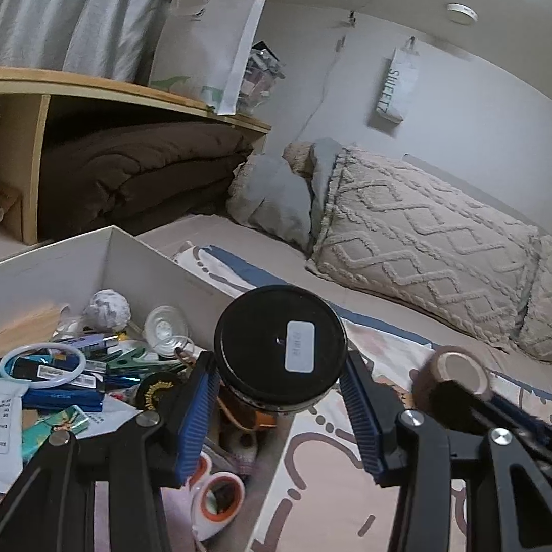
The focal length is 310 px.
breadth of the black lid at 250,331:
5 centimetres
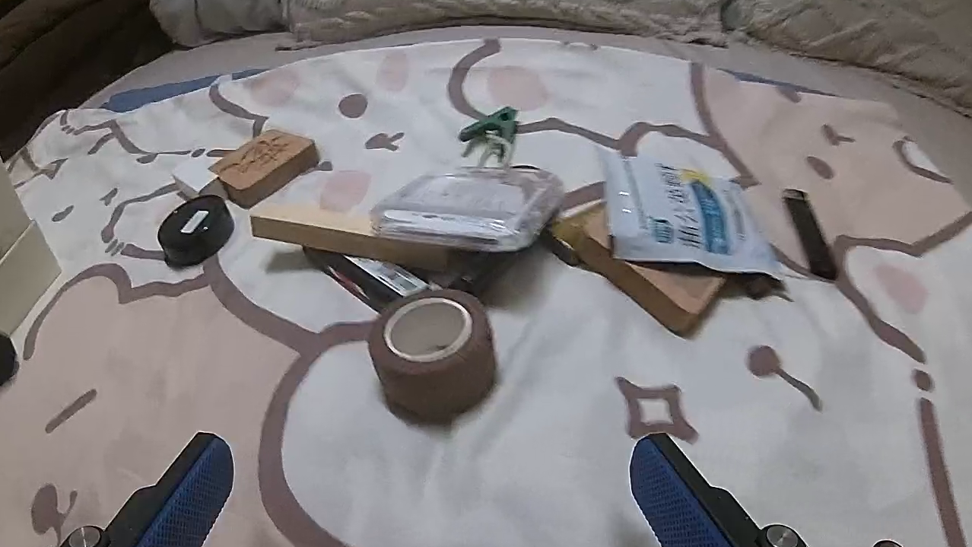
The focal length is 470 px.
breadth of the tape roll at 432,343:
4 centimetres
